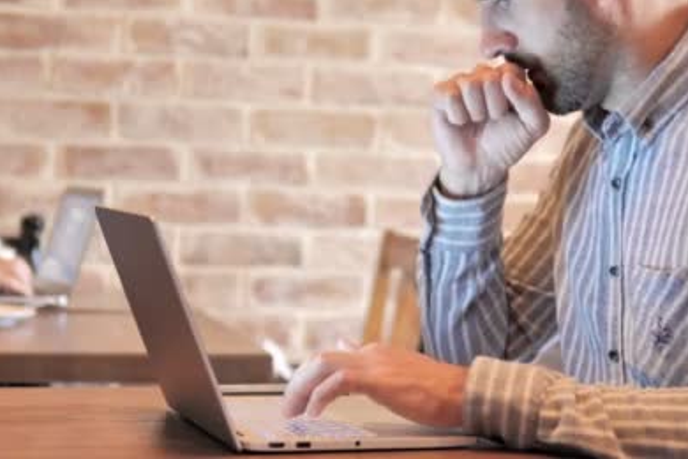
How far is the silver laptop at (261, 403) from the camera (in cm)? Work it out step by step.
Edge pixels: (97, 209), (455, 447)
Physical size ≈ 39.0 cm
Size in pixels = √((455 − 97)² + (447 − 209)²) = 430 px
Focal length ≈ 1640 px
Distance from the camera = focal length × physical size ÷ size in pixels = 1640 × 39.0 ÷ 430 = 148.7 cm
